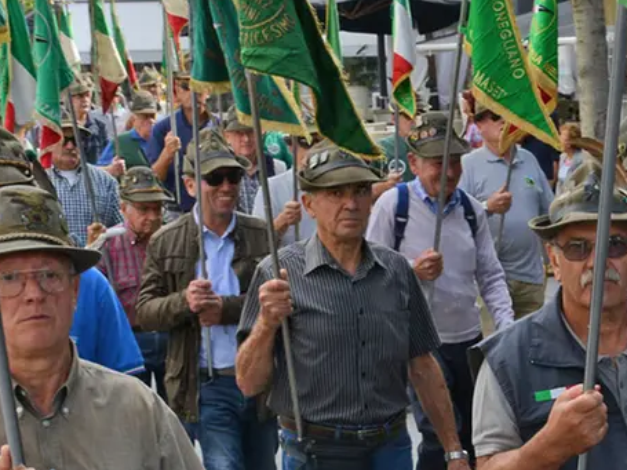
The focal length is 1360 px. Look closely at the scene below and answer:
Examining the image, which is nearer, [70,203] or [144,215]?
[144,215]

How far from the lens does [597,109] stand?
8814 millimetres

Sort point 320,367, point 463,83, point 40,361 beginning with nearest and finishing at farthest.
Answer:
1. point 40,361
2. point 320,367
3. point 463,83

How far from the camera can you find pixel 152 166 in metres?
13.0

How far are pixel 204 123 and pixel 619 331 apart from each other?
9.41 m

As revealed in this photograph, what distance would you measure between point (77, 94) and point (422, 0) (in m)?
6.84

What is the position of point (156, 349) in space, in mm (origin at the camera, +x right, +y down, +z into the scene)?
(-888, 648, 7735)

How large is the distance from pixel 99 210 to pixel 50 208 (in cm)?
609

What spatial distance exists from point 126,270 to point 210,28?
217 cm

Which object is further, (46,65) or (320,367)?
(46,65)

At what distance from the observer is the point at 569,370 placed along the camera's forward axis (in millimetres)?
3721

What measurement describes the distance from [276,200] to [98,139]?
26.7 feet

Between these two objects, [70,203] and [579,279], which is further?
[70,203]

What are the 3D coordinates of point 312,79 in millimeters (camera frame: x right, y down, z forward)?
(-5, -633, 5536)

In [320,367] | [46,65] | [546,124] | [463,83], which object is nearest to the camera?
[320,367]

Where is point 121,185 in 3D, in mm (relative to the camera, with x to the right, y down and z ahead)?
(-1136, -294, 8152)

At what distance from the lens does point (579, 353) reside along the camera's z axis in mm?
3732

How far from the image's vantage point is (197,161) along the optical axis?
660 centimetres

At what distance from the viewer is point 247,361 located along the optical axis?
5520 millimetres

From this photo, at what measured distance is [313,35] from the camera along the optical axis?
5.60 m

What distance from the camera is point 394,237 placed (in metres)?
7.25

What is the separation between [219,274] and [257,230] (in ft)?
0.99

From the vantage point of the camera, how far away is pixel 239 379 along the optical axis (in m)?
5.67
